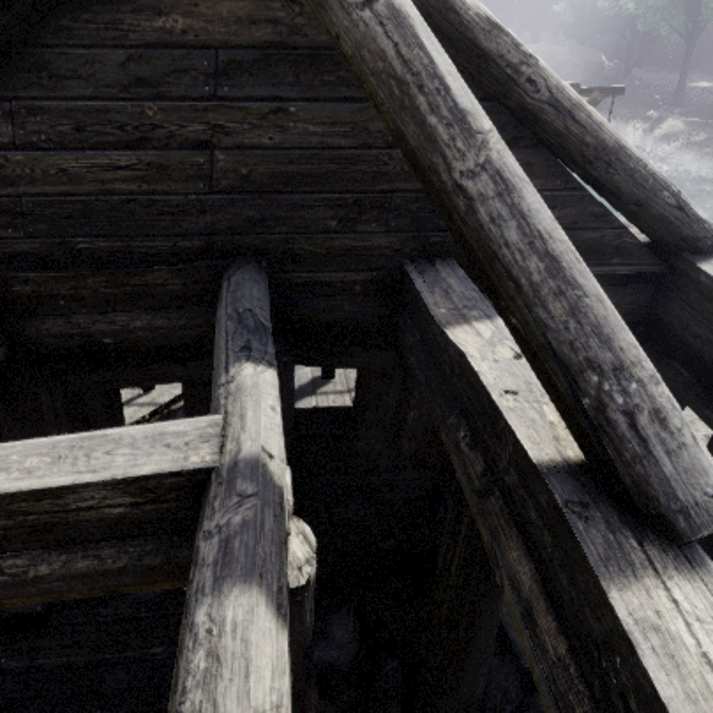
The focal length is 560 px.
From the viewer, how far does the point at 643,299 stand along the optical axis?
5.71m

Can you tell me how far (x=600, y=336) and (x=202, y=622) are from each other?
6.27 ft

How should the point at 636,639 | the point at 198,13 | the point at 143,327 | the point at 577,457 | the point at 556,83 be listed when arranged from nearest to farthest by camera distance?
the point at 636,639 → the point at 577,457 → the point at 198,13 → the point at 556,83 → the point at 143,327

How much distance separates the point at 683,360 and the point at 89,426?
5.76 metres

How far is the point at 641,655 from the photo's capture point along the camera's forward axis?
2029 mm

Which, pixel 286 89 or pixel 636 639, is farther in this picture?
pixel 286 89

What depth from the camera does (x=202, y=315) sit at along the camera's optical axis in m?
4.85

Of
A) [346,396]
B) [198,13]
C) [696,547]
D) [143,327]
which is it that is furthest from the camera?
[346,396]

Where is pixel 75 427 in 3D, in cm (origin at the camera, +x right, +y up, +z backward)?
(-281, -70, -548)

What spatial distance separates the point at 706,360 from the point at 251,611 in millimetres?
4675

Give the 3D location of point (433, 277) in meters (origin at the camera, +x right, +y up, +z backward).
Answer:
(0.62, 0.66, -4.67)

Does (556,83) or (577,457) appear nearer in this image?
(577,457)

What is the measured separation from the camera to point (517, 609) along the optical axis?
276 cm

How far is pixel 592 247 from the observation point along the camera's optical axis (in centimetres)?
523

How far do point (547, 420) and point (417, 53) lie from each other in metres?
1.95

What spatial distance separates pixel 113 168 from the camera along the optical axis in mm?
4235

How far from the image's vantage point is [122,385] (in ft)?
16.9

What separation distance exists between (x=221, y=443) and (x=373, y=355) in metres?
3.06

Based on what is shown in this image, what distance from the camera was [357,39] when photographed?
2.70m

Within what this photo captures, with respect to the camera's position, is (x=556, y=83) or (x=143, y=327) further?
(x=143, y=327)

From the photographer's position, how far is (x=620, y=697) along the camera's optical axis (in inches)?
84.4

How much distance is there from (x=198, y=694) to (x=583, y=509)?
1.69 metres

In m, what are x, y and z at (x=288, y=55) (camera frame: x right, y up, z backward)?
(-0.51, 2.24, -4.03)
